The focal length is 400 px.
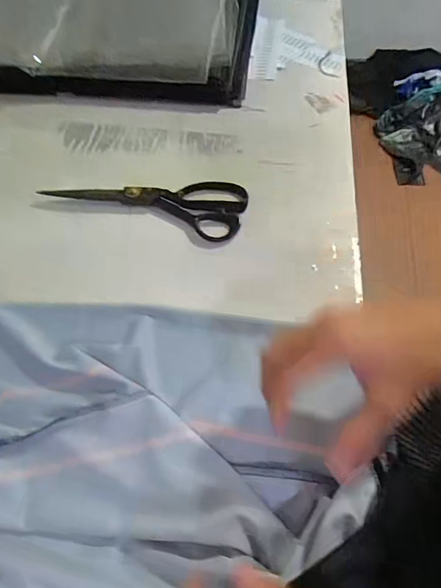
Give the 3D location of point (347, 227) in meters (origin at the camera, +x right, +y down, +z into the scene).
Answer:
(0.143, -0.075, 0.454)

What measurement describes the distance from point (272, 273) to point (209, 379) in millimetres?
139

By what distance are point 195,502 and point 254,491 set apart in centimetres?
4.8

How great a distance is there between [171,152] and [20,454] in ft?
1.24

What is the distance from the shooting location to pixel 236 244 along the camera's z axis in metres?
0.45

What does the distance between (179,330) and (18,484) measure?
18.8 cm

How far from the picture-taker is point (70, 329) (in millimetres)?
403

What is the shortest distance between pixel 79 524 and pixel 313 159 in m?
0.46

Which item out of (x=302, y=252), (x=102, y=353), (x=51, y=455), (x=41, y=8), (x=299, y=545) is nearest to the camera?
(x=299, y=545)

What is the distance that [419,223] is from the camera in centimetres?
148.1

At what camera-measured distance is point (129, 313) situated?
1.357 ft

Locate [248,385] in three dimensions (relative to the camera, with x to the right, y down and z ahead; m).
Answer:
(0.026, 0.084, 0.372)

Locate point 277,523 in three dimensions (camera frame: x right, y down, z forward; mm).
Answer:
(42, 171, 301)

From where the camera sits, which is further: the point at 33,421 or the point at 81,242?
the point at 81,242

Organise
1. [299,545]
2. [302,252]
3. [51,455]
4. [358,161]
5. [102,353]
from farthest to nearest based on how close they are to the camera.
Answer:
[358,161]
[302,252]
[102,353]
[51,455]
[299,545]

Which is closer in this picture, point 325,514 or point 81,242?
point 325,514

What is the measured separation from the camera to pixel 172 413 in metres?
0.36

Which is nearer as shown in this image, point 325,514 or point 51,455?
point 325,514

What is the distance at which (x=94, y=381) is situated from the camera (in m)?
0.38

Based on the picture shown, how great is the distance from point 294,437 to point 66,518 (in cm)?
19.8

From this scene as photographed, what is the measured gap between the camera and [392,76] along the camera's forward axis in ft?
5.43

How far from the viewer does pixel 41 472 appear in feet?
1.11

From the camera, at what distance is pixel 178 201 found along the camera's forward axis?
1.539 ft
